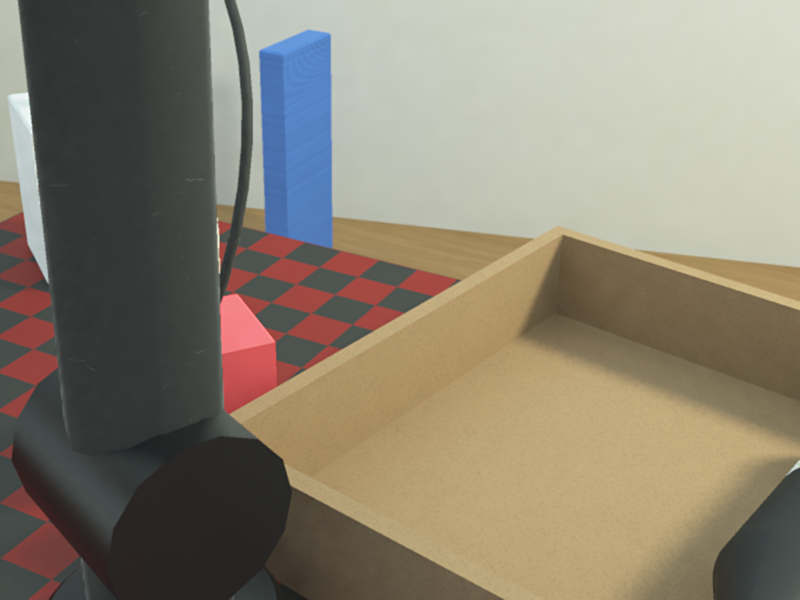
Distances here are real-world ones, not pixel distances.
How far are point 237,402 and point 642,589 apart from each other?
0.27 meters

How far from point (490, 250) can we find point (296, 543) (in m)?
2.51

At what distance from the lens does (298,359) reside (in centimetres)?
92.0

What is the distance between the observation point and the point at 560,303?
3.227ft

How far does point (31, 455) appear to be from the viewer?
1.873 feet

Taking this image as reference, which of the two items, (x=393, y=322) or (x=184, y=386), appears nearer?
(x=184, y=386)

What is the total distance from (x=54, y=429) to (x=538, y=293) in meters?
0.49

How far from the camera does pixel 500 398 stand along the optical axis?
87.0 cm

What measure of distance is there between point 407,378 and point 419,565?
0.24 metres

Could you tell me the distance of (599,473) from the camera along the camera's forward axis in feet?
2.59

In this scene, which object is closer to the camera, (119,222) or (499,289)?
(119,222)

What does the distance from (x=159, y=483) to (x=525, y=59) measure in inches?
102.88

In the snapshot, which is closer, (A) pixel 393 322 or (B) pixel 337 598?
(B) pixel 337 598

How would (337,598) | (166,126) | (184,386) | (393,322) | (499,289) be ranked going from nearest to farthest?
(166,126) → (184,386) → (337,598) → (393,322) → (499,289)

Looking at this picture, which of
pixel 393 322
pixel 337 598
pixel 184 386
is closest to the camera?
pixel 184 386

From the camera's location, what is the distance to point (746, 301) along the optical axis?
0.87 metres

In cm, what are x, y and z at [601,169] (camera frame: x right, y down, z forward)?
(52.6, -34.1, 308.9)

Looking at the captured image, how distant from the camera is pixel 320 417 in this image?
76.8 cm

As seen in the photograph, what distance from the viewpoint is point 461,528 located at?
0.73 metres

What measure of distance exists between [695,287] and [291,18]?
7.758 feet

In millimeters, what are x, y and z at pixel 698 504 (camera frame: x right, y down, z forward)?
(192, 132, 761)

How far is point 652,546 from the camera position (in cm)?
72.3

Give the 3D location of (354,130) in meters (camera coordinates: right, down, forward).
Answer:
(-0.123, -0.457, 3.192)
